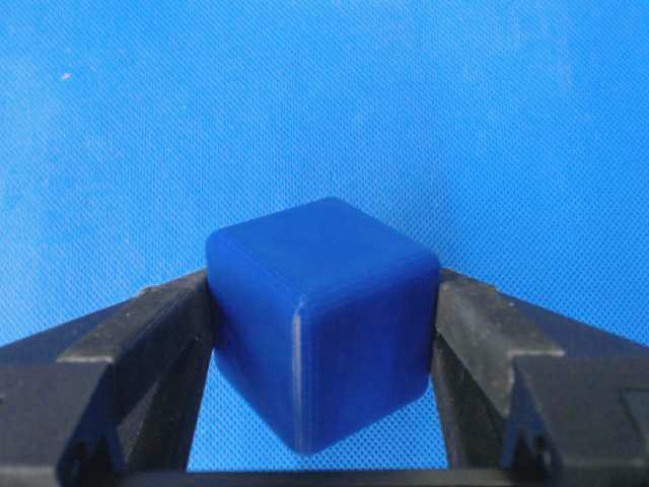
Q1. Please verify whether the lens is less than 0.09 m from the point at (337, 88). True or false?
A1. false

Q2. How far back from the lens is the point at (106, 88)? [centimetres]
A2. 20.5

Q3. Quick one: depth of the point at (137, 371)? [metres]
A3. 0.103

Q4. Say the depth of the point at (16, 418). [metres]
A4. 0.078

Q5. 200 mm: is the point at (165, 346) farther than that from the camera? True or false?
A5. false

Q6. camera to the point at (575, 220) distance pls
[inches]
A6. 8.0

